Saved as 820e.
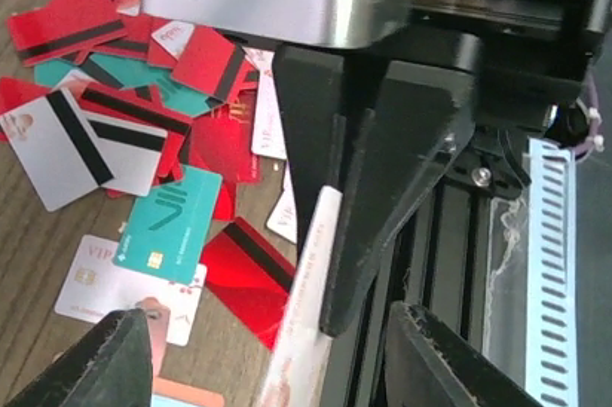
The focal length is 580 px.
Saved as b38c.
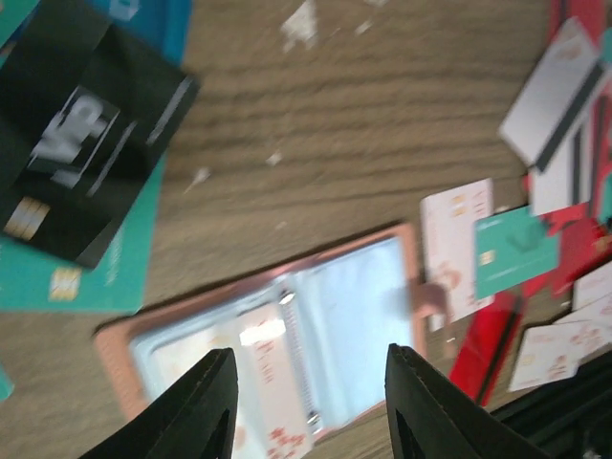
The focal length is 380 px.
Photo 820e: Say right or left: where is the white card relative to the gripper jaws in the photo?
left
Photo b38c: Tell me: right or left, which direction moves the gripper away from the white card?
left
